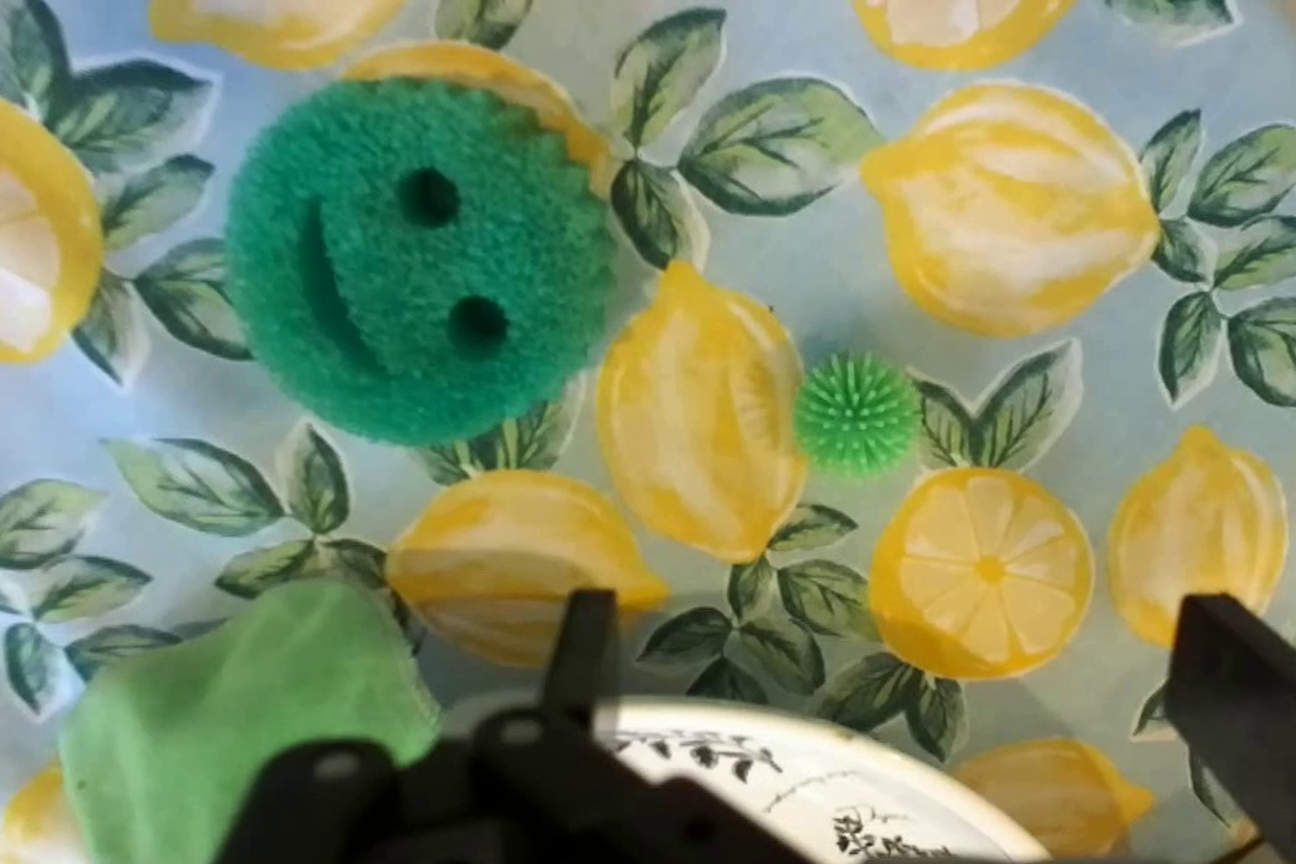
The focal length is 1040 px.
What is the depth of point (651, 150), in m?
0.294
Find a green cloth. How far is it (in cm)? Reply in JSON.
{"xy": [298, 675], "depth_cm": 27.8}
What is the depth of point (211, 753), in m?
0.274
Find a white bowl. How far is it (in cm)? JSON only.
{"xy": [837, 792], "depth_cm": 34.4}
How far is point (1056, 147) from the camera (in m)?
0.300
